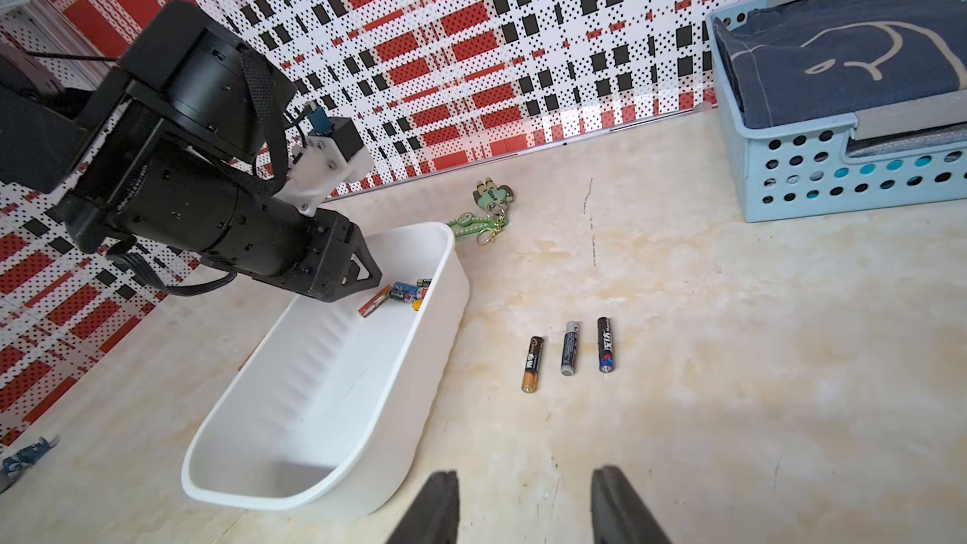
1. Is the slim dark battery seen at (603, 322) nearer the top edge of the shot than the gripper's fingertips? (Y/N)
Y.
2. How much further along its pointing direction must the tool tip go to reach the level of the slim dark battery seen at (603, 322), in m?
Approximately 0.187 m.
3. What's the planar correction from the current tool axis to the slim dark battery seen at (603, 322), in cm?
Right by 6.3 cm, down by 6.6 cm.
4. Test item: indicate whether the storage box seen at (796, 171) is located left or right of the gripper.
Right.
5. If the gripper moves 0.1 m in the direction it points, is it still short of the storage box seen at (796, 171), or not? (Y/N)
Y.
